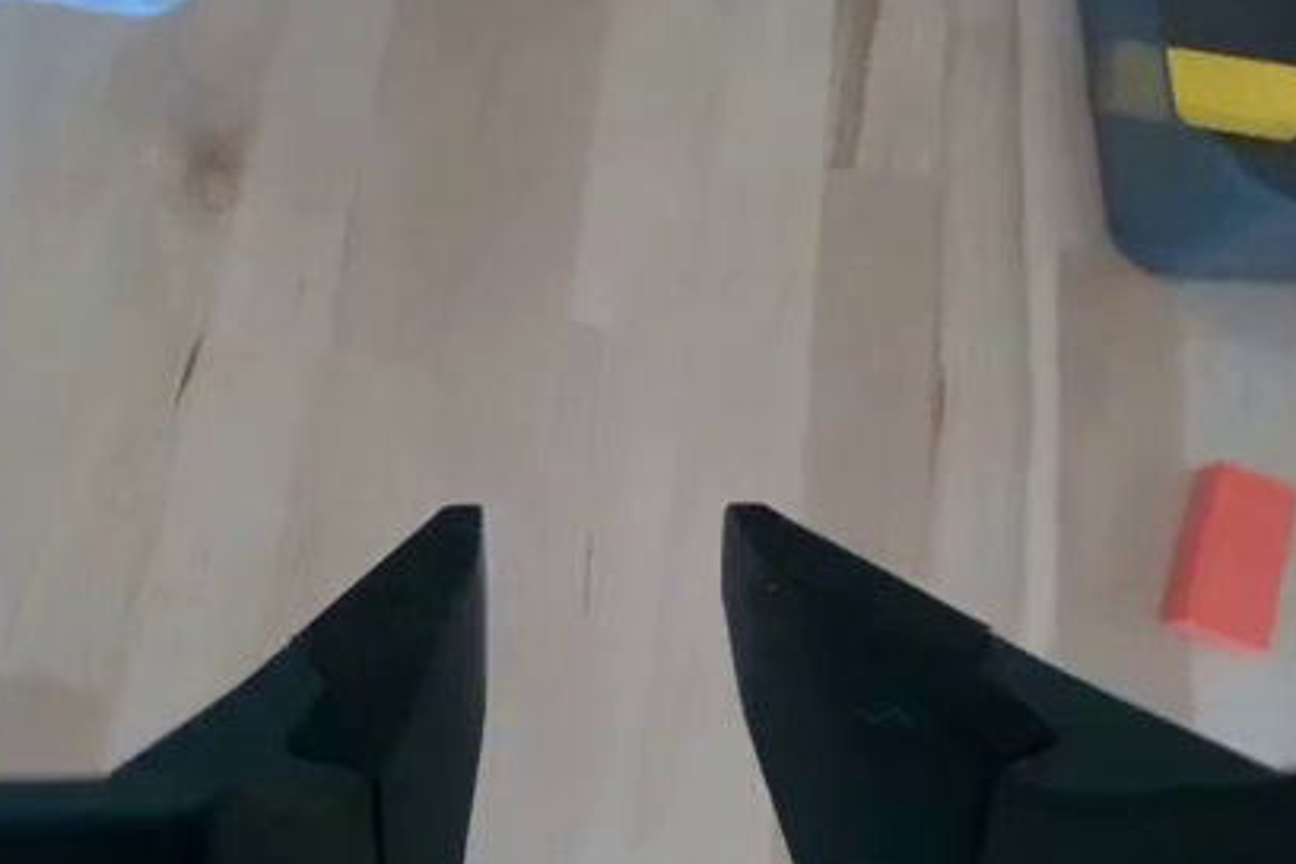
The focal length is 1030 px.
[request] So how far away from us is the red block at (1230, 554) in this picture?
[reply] The camera is 35.7 centimeters from the red block at (1230, 554).
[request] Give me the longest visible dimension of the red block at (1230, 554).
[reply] Roughly 6.4 centimeters.
